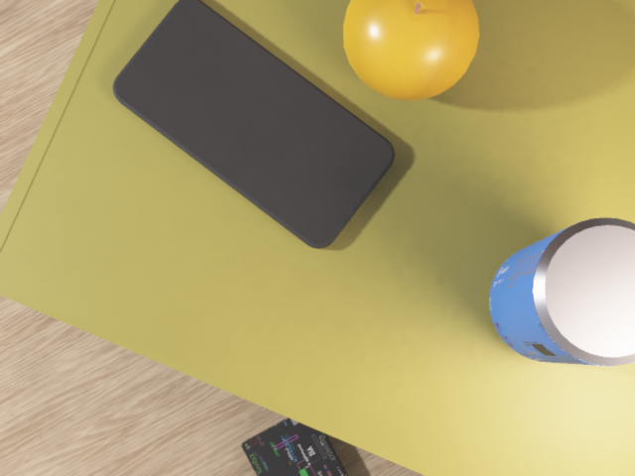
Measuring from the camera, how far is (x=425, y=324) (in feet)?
1.84

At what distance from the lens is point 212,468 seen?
0.95 metres

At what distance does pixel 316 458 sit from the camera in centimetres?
92.7

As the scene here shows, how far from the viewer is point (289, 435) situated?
36.58 inches

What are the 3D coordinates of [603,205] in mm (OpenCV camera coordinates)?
(162, -18, 568)

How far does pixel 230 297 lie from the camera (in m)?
0.56

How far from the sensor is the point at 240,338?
0.56 metres

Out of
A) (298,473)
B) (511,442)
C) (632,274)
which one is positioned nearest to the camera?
(632,274)

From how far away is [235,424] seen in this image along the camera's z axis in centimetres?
95.9

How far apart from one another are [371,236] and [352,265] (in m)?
0.02

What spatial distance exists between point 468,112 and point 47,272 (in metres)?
0.26

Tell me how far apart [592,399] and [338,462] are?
41.1 centimetres

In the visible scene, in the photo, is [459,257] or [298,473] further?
[298,473]

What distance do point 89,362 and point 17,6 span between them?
36.3cm

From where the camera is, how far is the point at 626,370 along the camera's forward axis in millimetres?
558

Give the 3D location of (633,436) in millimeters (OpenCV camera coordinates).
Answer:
(175, 110, 554)

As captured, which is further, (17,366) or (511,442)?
(17,366)
